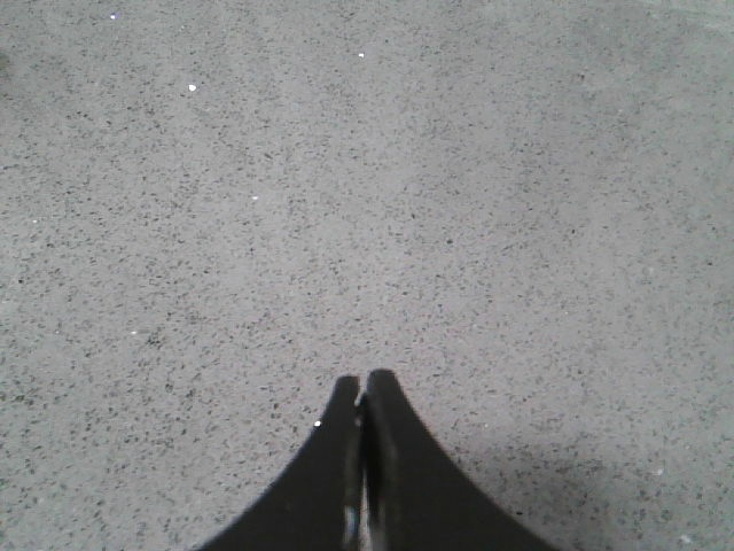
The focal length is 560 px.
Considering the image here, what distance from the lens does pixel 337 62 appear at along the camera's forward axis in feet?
1.325

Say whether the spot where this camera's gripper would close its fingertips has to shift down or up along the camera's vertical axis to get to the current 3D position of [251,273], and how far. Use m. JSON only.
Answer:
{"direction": "up", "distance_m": 0.026}

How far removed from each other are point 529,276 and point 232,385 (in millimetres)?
170

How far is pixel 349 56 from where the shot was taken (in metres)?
0.407

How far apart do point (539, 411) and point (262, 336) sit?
0.470 ft

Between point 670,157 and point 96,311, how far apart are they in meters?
0.355

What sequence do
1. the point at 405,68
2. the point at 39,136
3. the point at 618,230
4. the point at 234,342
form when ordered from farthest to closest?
the point at 405,68
the point at 39,136
the point at 618,230
the point at 234,342

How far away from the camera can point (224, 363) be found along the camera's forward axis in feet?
0.931

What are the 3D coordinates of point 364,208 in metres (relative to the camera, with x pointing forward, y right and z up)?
(0.337, 0.001, 0.032)

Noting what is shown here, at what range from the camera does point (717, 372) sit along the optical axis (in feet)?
0.955

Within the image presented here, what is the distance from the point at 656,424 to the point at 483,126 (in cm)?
20.5

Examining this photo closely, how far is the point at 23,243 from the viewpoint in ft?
1.035

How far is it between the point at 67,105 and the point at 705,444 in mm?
416

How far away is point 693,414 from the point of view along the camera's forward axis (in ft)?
0.915

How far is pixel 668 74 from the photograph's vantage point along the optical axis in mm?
409

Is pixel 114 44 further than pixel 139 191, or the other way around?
pixel 114 44

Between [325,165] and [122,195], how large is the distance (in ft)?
0.399

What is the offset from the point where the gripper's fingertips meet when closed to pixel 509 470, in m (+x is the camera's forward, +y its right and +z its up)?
(0.145, 0.065, -0.064)

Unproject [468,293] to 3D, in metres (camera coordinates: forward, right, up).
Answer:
(0.309, 0.058, -0.017)

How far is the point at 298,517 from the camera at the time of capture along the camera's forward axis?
6.7 centimetres

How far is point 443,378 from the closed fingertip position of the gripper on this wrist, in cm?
17.3

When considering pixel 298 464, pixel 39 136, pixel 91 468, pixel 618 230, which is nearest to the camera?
pixel 298 464

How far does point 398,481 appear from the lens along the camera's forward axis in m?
0.075

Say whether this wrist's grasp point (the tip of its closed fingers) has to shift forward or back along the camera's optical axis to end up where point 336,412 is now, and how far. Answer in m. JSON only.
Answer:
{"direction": "back", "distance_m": 0.020}

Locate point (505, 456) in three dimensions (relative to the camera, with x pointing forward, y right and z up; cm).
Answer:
(26.5, 6.6, -9.0)

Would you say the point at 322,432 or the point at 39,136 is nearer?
the point at 322,432

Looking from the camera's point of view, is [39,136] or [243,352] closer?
[243,352]
